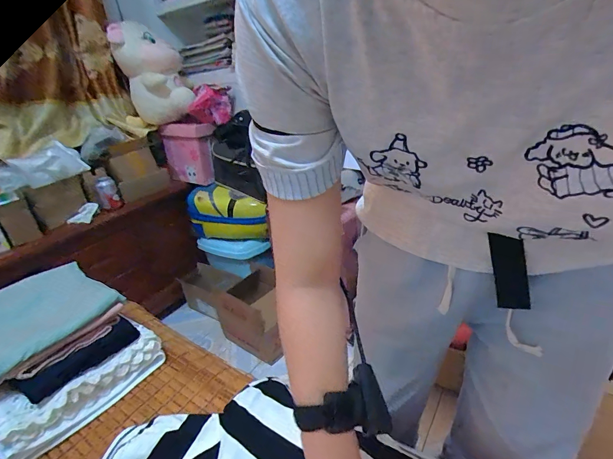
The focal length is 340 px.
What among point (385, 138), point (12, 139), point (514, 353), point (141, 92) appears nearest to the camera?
point (385, 138)

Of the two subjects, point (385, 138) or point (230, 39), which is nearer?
point (385, 138)

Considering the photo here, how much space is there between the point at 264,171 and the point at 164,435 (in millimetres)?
415

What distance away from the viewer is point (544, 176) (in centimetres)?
24.6

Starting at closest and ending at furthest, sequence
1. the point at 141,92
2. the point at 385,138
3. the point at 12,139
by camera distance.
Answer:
the point at 385,138
the point at 12,139
the point at 141,92

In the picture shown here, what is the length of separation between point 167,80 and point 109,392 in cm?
117.4

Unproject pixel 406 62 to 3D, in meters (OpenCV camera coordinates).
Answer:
(0.060, -0.100, 0.205)

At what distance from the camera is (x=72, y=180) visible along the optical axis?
1200 millimetres

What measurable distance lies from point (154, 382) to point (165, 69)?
1195mm

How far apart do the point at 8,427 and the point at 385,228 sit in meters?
0.583

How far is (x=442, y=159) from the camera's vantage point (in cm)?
26.4

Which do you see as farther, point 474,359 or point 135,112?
point 135,112

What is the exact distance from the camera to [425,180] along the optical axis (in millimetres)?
293

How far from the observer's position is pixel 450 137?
0.243m

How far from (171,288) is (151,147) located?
2.091 ft

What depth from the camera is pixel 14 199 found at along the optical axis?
1044 millimetres

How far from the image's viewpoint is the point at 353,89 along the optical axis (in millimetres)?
236

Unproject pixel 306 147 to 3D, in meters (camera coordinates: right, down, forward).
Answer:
(0.000, -0.066, 0.278)

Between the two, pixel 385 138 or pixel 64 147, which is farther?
pixel 64 147

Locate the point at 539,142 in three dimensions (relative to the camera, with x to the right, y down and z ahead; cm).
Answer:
(15.9, -6.0, 23.4)

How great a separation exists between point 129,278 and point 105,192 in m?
0.340

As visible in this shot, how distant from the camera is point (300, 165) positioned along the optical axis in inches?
11.11

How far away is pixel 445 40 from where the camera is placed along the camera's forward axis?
0.182m
